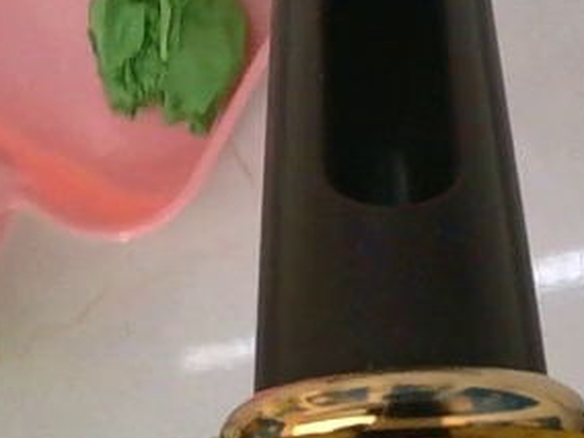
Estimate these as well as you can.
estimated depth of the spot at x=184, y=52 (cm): 26.3
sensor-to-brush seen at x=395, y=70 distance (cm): 8.0
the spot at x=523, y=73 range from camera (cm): 25.2
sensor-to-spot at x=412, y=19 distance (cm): 8.2
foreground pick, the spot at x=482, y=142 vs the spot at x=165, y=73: spot at x=482, y=142
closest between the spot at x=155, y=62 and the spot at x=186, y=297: spot at x=155, y=62
